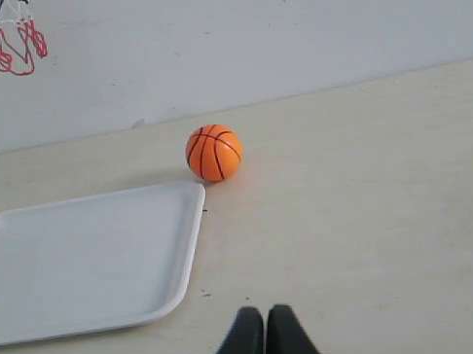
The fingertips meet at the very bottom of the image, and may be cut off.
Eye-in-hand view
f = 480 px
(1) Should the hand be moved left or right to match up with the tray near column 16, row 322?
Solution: Left.
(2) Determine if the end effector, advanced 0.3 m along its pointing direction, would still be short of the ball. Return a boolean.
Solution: True
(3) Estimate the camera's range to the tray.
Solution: 0.406 m.
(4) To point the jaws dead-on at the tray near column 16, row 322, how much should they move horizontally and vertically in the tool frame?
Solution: 0.208 m left, 0.155 m down.
